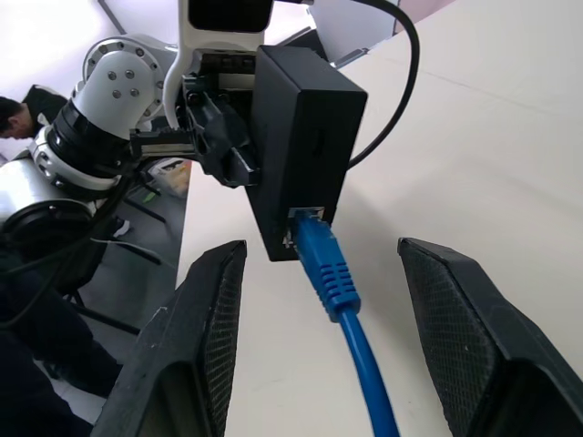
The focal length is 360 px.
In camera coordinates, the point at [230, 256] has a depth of 3.9 inches.
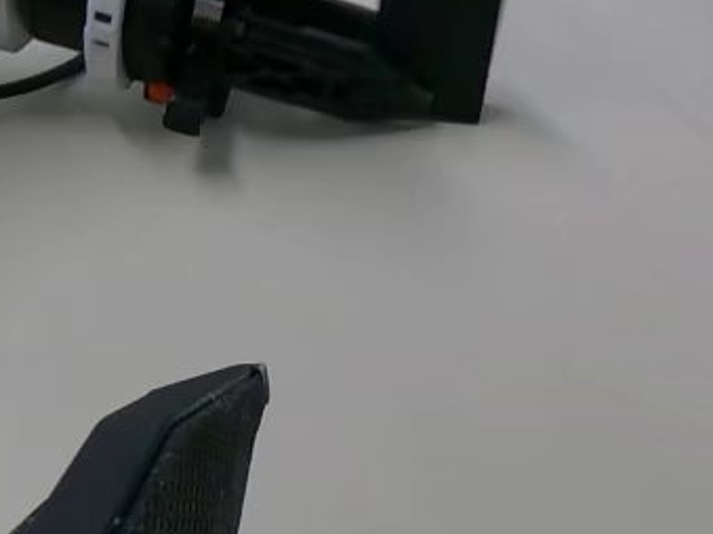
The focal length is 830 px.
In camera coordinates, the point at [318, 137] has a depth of 12.5 inches.
